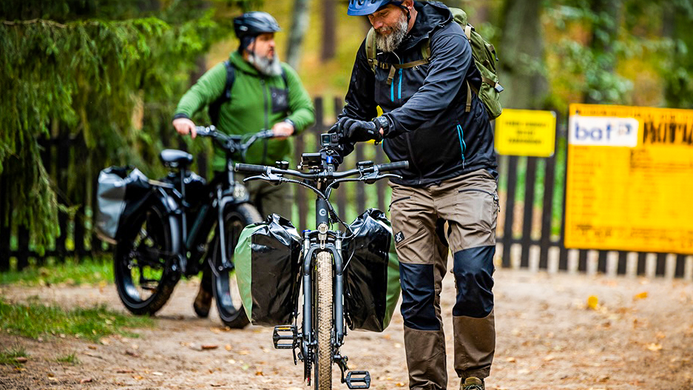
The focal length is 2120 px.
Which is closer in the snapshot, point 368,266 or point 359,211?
point 368,266

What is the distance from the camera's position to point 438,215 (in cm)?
996

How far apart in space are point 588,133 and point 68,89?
7.90 metres

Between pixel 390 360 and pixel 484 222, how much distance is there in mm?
4408

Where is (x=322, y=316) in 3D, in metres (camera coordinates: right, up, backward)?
(-0.10, -0.50, -8.83)

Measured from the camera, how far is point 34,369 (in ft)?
38.1

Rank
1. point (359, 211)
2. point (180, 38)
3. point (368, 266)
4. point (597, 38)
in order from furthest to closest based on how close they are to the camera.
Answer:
point (597, 38) > point (359, 211) > point (180, 38) > point (368, 266)

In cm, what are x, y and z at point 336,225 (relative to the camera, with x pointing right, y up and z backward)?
(-5, -16, -1116)

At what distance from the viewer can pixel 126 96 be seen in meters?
17.5

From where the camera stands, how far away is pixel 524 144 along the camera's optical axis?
22465 mm

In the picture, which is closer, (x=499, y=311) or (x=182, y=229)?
(x=182, y=229)

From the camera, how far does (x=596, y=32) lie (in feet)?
111

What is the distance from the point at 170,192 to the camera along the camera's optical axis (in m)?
15.4

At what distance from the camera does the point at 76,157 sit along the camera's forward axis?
20.2 m

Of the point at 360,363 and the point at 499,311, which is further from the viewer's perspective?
the point at 499,311

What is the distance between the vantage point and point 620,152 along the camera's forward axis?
70.2 feet

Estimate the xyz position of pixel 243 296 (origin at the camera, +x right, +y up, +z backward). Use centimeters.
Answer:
(-46, -45, -947)

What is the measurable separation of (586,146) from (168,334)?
7.86 m

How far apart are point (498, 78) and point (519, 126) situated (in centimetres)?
1254

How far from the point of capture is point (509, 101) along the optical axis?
38538 millimetres

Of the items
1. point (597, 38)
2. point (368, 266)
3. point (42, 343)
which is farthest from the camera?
point (597, 38)

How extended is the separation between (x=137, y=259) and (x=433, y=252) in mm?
5984

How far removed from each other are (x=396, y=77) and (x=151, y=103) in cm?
1134
